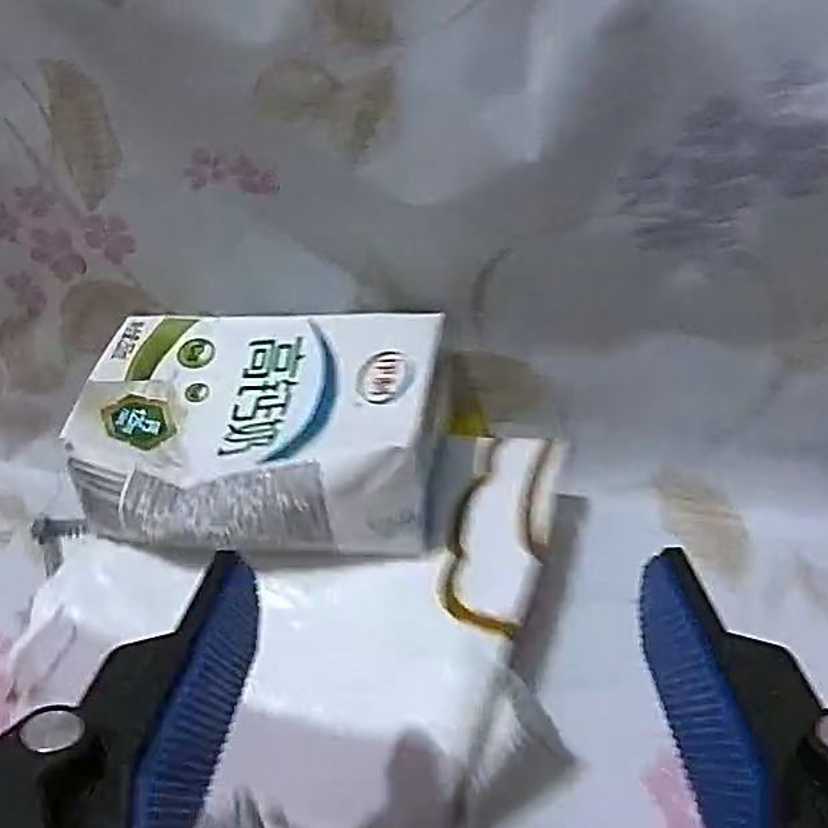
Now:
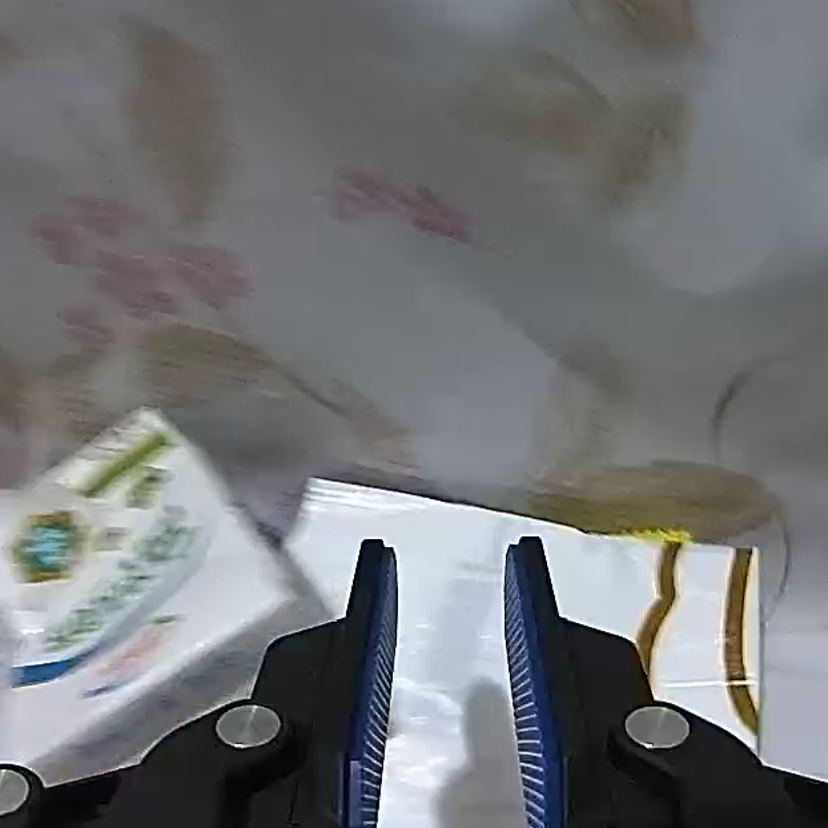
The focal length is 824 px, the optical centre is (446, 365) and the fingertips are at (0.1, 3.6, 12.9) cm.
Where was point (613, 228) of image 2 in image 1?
[363, 170]
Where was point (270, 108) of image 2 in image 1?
[139, 113]
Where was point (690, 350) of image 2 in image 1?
[438, 256]
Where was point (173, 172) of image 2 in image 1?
[80, 164]
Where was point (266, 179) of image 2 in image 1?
[142, 163]
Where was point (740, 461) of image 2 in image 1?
[505, 346]
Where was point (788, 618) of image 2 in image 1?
[579, 488]
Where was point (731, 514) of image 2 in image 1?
[511, 395]
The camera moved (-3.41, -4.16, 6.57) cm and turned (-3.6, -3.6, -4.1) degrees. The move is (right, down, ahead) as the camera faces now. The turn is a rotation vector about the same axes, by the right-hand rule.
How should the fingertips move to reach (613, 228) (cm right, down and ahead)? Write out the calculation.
Match in image 1: (363, 170)
Lens distortion: small
With the camera's turn undone = (363, 170) rotated by (3.6, 3.6, 4.1) degrees = (430, 112)
Disparity in x = 430 - 613 = -183 px
Pixels from centre = 430 - 446 = -16 px
Depth = (focal length * move right - pixels from centre * move ahead) / disparity = (824 * (-3.41) - (-16) * 6.57) / (-183) = (-2809.84 - (-105.12)) / (-183) = -2704.72 / (-183) = 14.8 cm
Right of the camera = (x - centre x) * depth / focal length = (613 - 446) * 14.8 / 824 = 3.0 cm
Down from the camera = (y - centre y) * depth / focal length = (228 - 365) * 14.8 / 824 = -2.5 cm
From the fingertips = (right, down, depth) - fingertips = (3.0, -2.5, 14.8) - (0.1, 3.6, 12.9) = (2.9, -6.1, 1.9) cm
Would closing now pinch that exact spot? no
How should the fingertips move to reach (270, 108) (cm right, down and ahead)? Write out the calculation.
Match in image 1: (139, 113)
Lens distortion: too large to triangulate
Estimated depth ≈ 14.5 cm
Right of the camera ≈ -3.2 cm
Down from the camera ≈ -4.8 cm
From the fingertips = (right, down, depth) - fingertips = (-3.2, -4.8, 14.5) - (0.1, 3.6, 12.9) = (-3.3, -8.4, 1.6) cm
Would closing now pinch that exact spot? no
